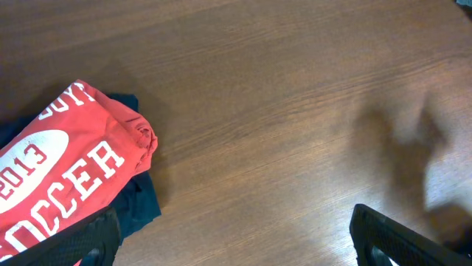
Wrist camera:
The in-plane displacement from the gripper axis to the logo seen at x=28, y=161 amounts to 29 centimeters to the left and 11 centimeters down.
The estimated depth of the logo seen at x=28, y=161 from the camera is 33 centimeters.
